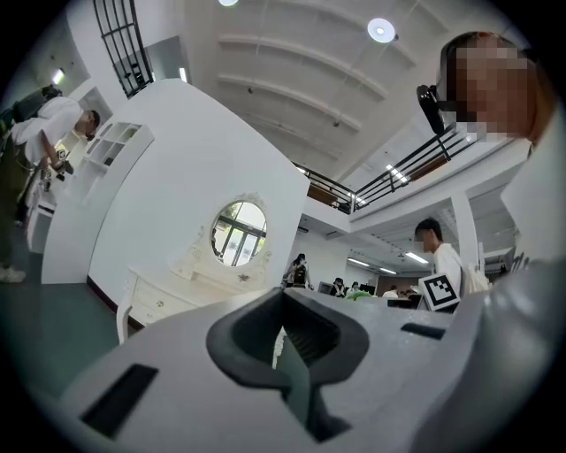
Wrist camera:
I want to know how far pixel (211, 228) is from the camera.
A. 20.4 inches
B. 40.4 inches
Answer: B
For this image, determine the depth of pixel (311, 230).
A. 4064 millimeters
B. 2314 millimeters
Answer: A
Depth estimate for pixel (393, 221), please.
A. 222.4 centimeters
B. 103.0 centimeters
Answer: A
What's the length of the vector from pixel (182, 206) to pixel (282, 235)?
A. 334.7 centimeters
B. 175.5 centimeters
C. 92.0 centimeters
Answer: C
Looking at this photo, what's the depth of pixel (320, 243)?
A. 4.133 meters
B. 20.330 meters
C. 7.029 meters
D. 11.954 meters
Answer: A
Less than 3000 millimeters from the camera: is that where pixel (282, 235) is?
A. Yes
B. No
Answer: A
